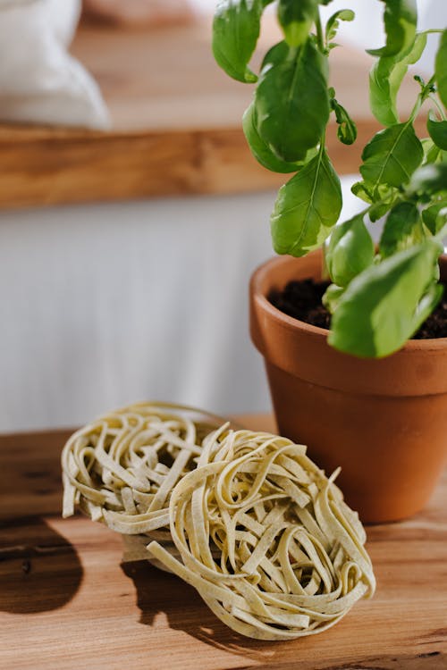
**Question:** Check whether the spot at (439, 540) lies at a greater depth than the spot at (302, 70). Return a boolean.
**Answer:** true

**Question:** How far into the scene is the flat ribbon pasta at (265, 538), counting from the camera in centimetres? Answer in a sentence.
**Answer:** That's 44.3 centimeters.

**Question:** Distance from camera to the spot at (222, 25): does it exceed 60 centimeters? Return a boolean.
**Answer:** false

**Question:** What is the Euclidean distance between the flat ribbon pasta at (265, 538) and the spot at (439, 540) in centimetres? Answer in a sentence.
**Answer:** My estimate is 9.5 centimeters.

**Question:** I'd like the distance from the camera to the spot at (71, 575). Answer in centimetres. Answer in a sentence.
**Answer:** Its depth is about 47.3 centimeters.

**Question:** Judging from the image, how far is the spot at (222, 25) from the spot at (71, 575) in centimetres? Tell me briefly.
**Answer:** Looks like 22.0 centimeters.

